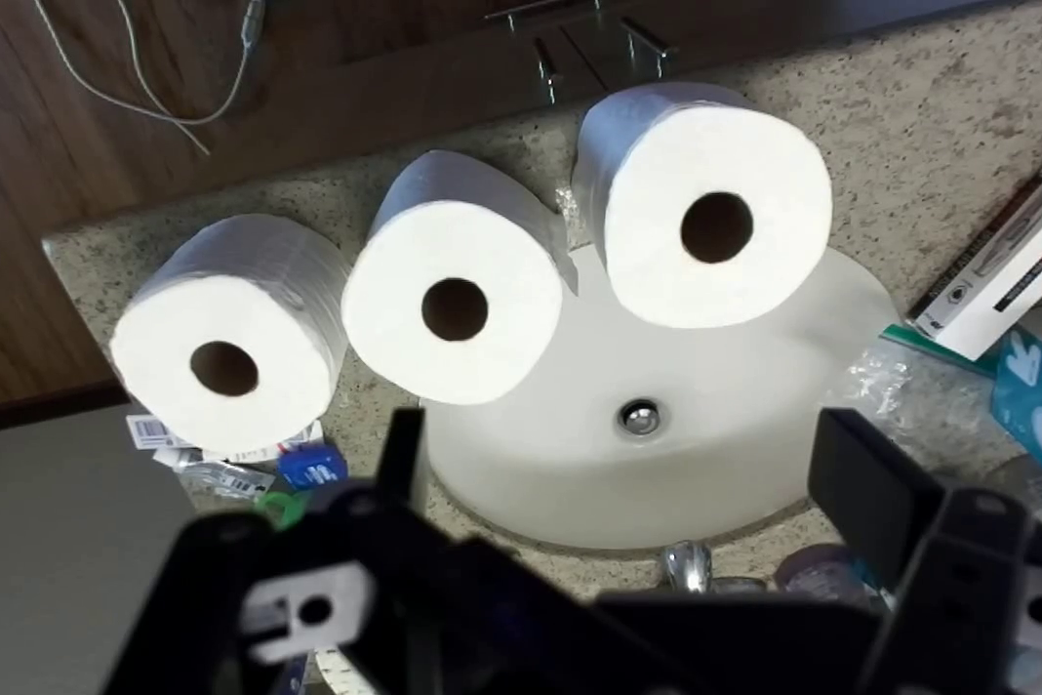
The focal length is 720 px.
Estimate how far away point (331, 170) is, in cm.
50.7
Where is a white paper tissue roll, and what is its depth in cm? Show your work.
Pixel: (227, 345)
Edges: (162, 421), (333, 245)
Span in the image = sqrt((333 - 162)^2 + (421 - 245)^2) = 245 px
Physical span: about 16.7 cm
Depth = focal length * physical span / span in the image = 720 * 16.7 / 245 = 49.1 cm
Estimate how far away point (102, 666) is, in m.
0.930
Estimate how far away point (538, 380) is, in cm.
62.1
